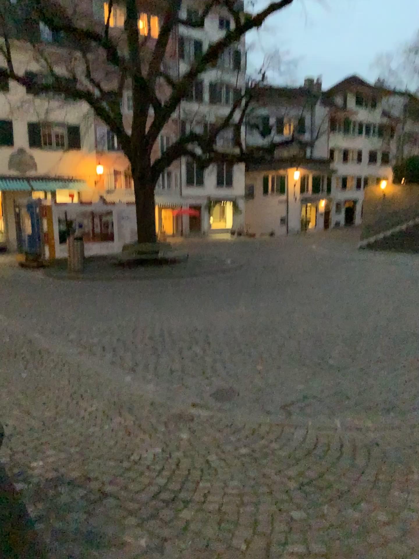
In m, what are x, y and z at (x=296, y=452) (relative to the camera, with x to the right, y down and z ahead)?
(0.62, 1.25, 3.23)

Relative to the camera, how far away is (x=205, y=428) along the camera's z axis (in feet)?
12.0

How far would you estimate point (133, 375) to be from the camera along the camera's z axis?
498 centimetres

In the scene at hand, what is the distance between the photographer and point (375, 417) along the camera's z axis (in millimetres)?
3822

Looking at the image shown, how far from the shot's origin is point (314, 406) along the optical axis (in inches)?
161

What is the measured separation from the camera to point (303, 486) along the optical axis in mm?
2742

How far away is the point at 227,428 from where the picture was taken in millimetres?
3662

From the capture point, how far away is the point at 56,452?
3.14 metres

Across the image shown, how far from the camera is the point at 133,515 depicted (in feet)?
7.78

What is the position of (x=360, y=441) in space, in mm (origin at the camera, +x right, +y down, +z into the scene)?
(1116, 1235, 3391)

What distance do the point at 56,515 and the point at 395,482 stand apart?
196cm

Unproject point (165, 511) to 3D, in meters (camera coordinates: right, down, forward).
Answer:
(-0.23, 1.25, 2.43)

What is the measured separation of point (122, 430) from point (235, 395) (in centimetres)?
123

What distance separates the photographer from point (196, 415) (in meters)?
3.94
